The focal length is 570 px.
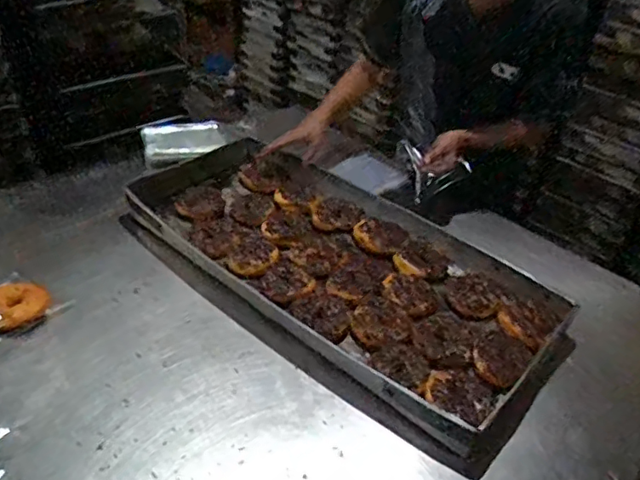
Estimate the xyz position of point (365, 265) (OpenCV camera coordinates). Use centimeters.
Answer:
(8.3, 4.7, 103.6)

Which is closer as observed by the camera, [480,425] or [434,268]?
[480,425]

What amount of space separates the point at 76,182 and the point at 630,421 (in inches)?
45.64

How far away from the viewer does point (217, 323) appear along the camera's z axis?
939 mm

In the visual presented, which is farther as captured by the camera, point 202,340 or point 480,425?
point 202,340

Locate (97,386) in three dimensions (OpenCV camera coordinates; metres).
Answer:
(-0.323, 0.213, 0.823)

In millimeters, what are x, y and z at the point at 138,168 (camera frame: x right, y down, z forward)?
(-415, -164, 1298)

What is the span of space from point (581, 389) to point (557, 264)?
34.5 centimetres

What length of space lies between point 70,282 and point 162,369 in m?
0.282

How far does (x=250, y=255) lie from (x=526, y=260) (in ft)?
1.959

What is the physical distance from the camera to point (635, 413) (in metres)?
0.865

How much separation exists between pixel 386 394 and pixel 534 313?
31.3 cm

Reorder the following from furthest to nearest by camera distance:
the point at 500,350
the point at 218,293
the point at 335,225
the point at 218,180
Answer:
the point at 218,180, the point at 335,225, the point at 218,293, the point at 500,350

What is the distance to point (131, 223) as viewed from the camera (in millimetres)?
1124

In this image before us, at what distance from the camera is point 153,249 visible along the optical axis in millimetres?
1085

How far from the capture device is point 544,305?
950mm

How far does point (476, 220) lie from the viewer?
1.254 meters

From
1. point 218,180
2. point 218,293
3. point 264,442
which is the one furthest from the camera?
point 218,180

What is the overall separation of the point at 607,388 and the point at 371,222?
0.502 m

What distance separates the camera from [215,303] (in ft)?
3.197

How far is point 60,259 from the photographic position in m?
1.052

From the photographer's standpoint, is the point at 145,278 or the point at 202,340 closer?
the point at 202,340

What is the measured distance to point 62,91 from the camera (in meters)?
1.353
